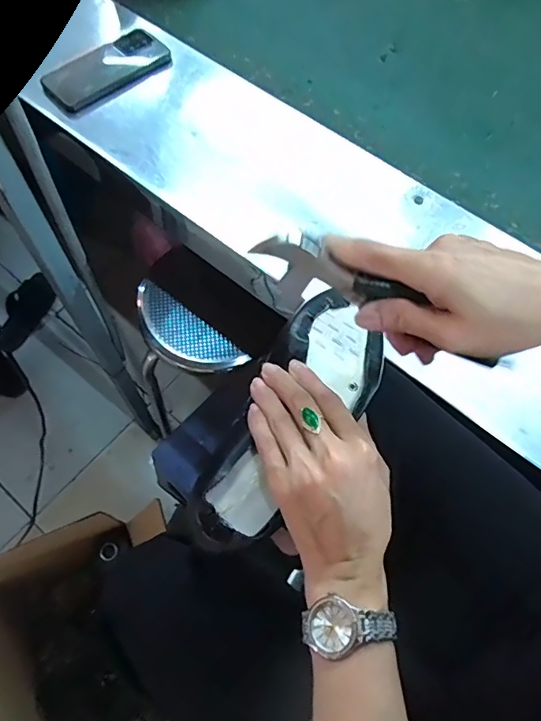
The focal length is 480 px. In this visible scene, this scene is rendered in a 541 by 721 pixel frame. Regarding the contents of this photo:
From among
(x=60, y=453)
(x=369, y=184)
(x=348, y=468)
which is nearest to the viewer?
(x=348, y=468)

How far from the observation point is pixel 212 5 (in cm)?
78.9

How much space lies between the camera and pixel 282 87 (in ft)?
2.314

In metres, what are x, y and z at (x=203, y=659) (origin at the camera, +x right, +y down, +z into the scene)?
(-0.056, 0.248, 0.401)

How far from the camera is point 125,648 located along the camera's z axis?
40.3cm

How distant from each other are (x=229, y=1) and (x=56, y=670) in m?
1.296

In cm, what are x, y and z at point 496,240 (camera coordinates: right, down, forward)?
(27.1, -14.4, 58.2)

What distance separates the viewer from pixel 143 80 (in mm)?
668

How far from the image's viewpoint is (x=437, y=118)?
2.256ft

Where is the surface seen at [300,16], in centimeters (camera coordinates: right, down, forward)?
(4.8, -54.8, 77.2)

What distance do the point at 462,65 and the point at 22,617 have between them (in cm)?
130.6

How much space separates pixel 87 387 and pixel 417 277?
3.835ft

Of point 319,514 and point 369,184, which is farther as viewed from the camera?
point 369,184

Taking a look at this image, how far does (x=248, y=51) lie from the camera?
0.745 m

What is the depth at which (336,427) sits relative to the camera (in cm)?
30.6

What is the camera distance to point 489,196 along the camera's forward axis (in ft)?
2.085

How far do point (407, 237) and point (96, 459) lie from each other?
96.3cm

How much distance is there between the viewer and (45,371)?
4.320 ft

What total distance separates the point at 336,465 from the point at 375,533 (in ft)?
0.164

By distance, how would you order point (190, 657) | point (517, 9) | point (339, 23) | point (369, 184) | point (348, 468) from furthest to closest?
point (517, 9) → point (339, 23) → point (369, 184) → point (190, 657) → point (348, 468)

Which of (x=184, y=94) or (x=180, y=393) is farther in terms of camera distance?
(x=180, y=393)

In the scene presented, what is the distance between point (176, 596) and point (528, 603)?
29.1 centimetres

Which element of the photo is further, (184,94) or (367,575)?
(184,94)
